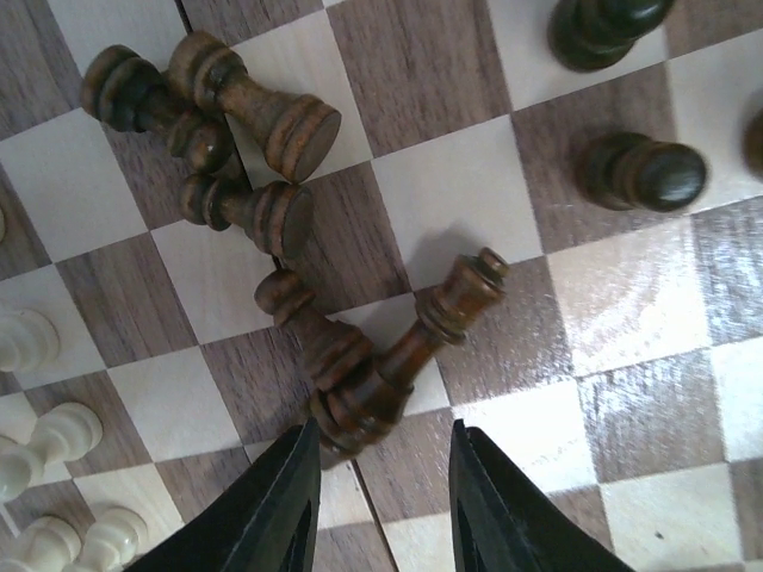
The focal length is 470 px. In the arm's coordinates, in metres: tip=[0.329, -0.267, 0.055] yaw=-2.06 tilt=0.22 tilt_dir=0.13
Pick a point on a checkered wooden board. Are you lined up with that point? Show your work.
Checkered wooden board: pixel (620, 298)
Going straight down, the gripper lands at: (390, 434)
Error right in the picture ≈ 0.048 m
Error up in the picture ≈ 0.029 m
Picture right, in the arm's axes = (cos(yaw), sin(yaw)) = (cos(-2.06), sin(-2.06)) = (-0.470, -0.883)
Picture up, in the arm's axes = (-sin(yaw), cos(yaw)) = (0.883, -0.470)
Move = error right × picture right + error up × picture up = 0.048 × (-0.470, -0.883) + 0.029 × (0.883, -0.470) = (0.003, -0.056) m
Target = tip + move = (0.329, -0.267) + (0.003, -0.056) = (0.332, -0.323) m
Length of the move = √(0.003² + (-0.056)²) = 0.056 m
Lined up (within 0.02 m)? 0.056 ≥ 0.02, so no
